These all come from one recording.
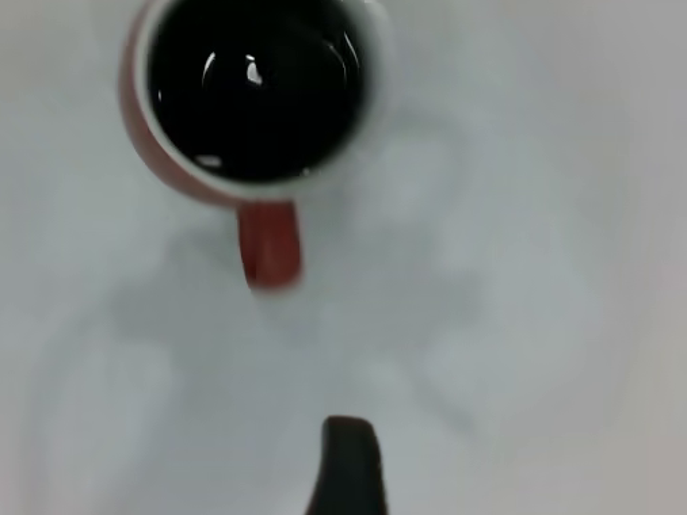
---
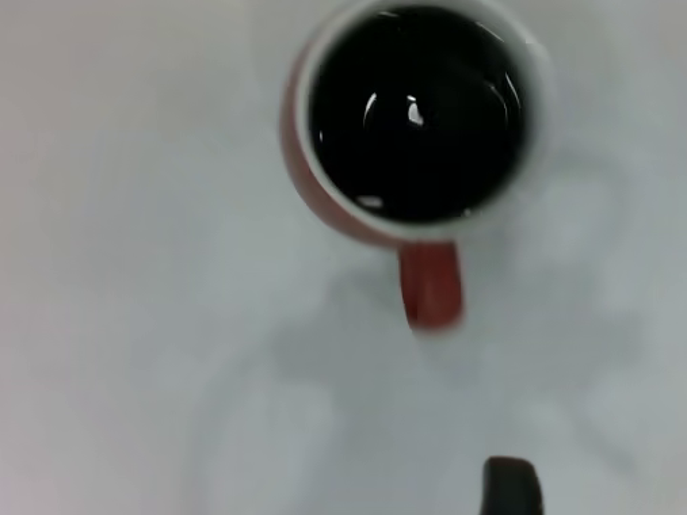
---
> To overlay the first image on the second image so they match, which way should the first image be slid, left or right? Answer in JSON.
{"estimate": "right"}
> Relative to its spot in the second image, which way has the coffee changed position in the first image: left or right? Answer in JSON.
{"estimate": "left"}
